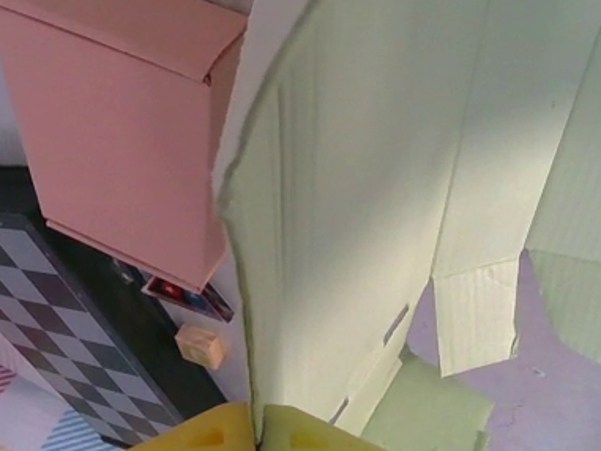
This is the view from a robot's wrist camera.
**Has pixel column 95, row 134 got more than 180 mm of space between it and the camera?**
yes

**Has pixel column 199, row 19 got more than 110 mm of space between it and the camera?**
yes

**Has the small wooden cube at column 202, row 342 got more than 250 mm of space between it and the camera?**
yes

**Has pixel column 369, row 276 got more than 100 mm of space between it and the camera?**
yes

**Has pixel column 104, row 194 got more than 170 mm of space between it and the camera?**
yes

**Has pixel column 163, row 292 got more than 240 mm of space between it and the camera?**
yes

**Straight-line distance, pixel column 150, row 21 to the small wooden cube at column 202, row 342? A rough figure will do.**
277 mm

